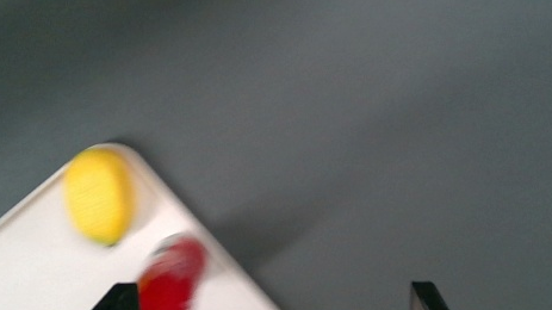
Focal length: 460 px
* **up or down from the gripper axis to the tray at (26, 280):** down
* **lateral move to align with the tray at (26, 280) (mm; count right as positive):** -236
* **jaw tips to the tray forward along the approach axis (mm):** 240
